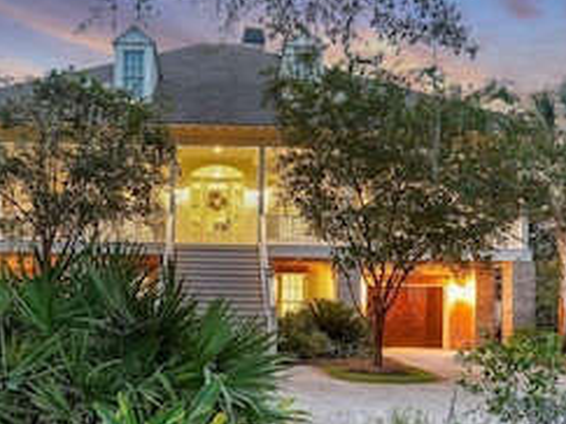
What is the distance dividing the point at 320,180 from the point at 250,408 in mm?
8822

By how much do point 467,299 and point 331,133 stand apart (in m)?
8.31

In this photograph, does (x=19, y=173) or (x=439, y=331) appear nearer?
(x=19, y=173)

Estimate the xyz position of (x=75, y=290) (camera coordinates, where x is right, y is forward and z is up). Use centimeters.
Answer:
(-111, 327, -42)

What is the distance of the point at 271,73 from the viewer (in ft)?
37.2

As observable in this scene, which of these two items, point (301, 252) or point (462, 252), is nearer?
point (462, 252)

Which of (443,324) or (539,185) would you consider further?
(443,324)

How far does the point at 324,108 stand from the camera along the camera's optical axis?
1140 centimetres

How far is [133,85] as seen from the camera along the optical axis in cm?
1642

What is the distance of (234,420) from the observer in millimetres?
3130

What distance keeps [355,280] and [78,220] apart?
302 inches

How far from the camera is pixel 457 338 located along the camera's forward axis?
17.9 m

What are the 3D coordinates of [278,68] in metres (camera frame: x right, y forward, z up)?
(-0.14, 10.99, 2.30)

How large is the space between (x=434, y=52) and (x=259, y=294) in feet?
29.1

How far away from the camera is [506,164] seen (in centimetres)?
1157

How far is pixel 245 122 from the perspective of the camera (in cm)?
1595

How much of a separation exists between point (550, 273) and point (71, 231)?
47.1 ft

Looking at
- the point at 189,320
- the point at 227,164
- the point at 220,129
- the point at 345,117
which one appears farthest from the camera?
the point at 227,164

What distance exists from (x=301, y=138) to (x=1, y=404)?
9.44 m

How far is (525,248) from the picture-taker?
1693cm

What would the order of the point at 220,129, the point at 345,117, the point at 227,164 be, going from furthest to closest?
the point at 227,164
the point at 220,129
the point at 345,117

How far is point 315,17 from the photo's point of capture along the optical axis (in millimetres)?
6104

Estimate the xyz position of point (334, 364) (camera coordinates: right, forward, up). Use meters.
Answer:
(0.99, 12.72, -3.11)
